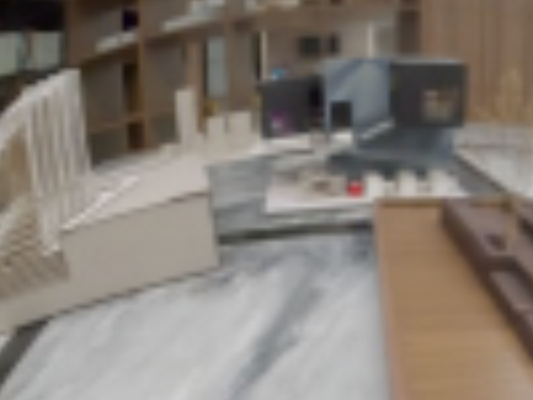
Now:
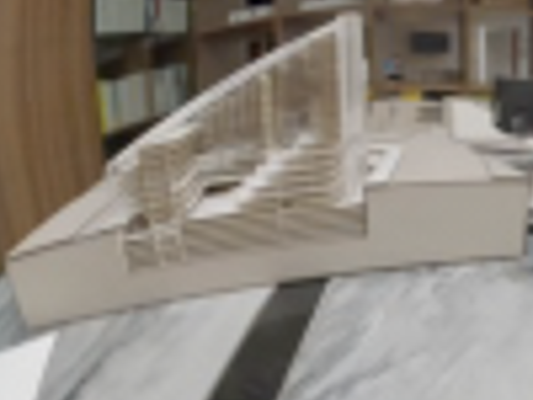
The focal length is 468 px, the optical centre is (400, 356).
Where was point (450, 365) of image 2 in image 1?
[80, 393]
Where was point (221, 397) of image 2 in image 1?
out of view
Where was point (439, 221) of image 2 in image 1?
[128, 250]
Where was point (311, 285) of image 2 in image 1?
[37, 327]
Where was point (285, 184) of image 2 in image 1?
[9, 242]
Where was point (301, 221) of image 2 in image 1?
[19, 273]
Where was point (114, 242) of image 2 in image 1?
out of view
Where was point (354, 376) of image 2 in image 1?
out of view
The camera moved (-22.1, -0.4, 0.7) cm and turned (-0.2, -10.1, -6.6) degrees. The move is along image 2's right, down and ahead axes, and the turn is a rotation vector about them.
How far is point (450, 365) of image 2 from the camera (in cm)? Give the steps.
Same point in image 1: (80, 393)
Lens distortion: too large to triangulate
Depth ≈ 32.1 cm
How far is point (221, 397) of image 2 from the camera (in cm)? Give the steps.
Same point in image 1: out of view, so can't triangulate
Depth ≈ 29.2 cm
